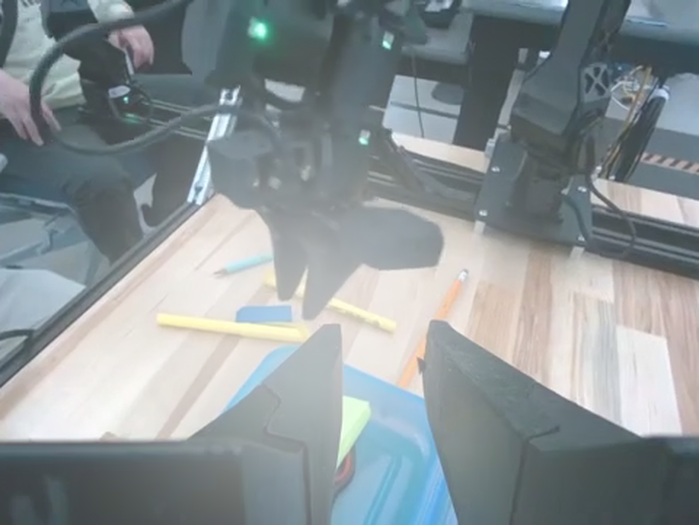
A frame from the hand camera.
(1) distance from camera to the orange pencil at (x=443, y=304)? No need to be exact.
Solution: 47 centimetres
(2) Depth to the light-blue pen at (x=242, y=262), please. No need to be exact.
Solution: 48 centimetres
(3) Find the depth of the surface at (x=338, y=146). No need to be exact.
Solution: 30 centimetres
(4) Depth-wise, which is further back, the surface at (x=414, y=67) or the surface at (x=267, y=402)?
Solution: the surface at (x=414, y=67)
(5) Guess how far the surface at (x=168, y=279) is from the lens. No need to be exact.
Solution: 46 centimetres
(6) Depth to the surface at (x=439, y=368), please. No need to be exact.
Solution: 9 centimetres
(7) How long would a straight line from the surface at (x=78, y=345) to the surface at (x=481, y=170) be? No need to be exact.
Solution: 56 centimetres
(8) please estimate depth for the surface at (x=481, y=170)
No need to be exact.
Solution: 69 centimetres
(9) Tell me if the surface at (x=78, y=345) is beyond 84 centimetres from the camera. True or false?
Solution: false
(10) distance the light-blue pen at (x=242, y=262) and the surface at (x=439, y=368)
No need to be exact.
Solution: 41 centimetres
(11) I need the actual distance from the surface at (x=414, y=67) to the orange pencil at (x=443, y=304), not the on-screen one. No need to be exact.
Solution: 65 centimetres
